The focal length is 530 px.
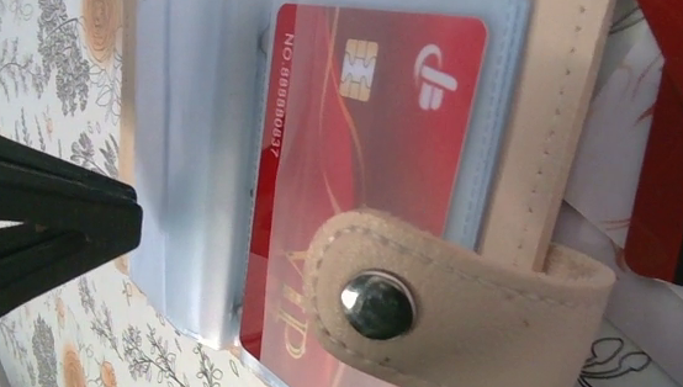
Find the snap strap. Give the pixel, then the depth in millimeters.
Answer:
(455,307), 62 millimeters

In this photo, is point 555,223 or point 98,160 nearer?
point 555,223

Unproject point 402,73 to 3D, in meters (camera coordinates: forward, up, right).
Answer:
(0.096, 0.021, 0.011)

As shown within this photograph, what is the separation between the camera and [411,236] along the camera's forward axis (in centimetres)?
6.2

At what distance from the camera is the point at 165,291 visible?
15.4cm

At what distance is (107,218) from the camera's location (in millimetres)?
139

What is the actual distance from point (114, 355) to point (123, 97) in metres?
0.118

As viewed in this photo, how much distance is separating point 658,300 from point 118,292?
0.684 ft

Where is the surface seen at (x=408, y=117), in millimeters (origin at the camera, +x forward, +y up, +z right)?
(95, 13, 12)

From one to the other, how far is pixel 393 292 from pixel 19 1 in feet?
1.081

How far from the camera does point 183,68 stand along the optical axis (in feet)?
0.465

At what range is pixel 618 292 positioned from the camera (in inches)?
3.04

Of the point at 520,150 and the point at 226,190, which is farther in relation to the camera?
the point at 226,190

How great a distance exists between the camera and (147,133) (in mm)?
160

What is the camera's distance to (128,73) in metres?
0.182

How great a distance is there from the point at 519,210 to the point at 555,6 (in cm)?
3.0

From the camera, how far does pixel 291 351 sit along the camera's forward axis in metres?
0.123

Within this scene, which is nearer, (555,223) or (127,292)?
(555,223)
